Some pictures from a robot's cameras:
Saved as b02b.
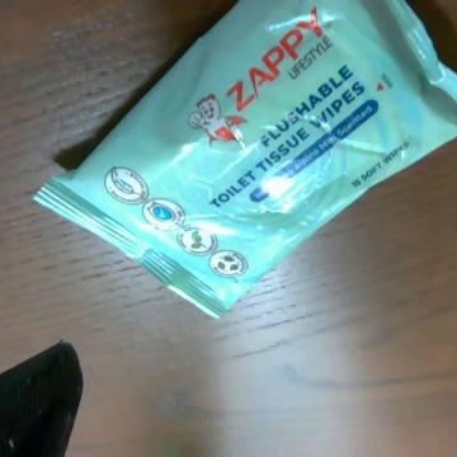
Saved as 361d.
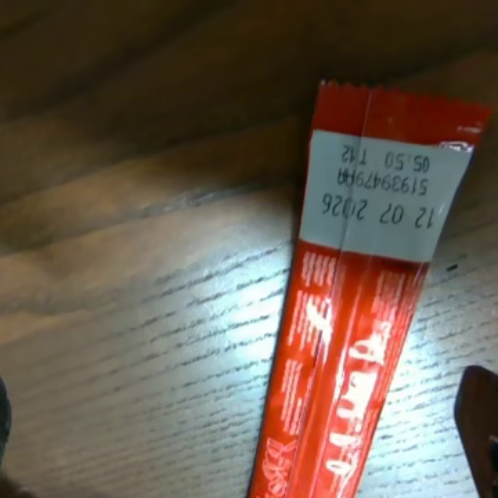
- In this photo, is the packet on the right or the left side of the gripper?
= right
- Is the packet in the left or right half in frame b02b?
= right
